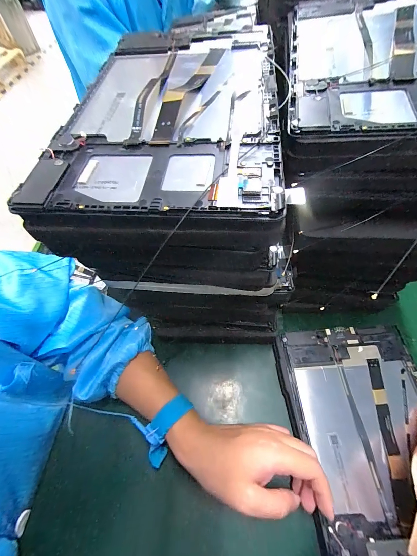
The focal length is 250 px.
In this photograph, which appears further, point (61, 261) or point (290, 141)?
point (61, 261)

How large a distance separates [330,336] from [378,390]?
0.07m

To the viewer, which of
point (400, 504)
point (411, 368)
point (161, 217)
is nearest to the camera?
point (161, 217)

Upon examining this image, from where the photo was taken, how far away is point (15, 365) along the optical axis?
0.25 m

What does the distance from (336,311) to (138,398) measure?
0.27 metres

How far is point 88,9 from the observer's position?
1.550ft

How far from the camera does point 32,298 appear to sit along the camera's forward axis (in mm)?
254

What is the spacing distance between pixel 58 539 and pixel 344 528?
276mm

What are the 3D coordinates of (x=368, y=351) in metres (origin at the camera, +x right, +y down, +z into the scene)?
(0.195, 0.089, 0.318)

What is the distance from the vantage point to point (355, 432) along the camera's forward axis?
0.28 meters

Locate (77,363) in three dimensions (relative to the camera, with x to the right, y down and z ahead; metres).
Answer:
(-0.149, 0.097, 0.291)

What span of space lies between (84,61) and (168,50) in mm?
498

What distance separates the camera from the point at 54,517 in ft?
0.90

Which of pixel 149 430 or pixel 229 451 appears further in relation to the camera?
pixel 149 430

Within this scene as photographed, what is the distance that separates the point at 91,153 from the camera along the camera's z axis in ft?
0.51

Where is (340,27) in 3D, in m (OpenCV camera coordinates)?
(0.140, -0.267, 0.261)

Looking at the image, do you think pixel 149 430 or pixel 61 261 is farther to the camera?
pixel 61 261

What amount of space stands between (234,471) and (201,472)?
31 mm

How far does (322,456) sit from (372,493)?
0.05m

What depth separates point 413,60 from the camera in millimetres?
183

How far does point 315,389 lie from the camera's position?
299 millimetres

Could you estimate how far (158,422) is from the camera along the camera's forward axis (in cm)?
26.7

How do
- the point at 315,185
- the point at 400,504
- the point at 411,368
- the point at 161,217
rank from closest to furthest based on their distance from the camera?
1. the point at 161,217
2. the point at 315,185
3. the point at 400,504
4. the point at 411,368
